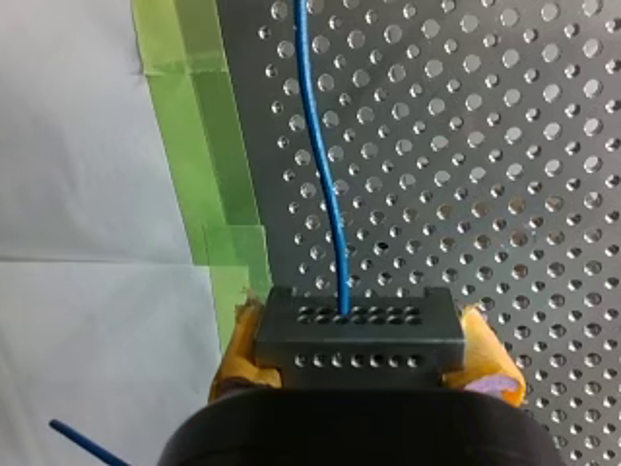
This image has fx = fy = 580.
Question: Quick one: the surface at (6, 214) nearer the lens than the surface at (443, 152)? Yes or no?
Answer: No

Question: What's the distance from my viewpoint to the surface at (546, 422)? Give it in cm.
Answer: 36.3

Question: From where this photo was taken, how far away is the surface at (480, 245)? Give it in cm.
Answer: 33.9

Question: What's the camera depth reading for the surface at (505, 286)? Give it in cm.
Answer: 34.4

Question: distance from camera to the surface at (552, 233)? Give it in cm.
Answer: 32.9

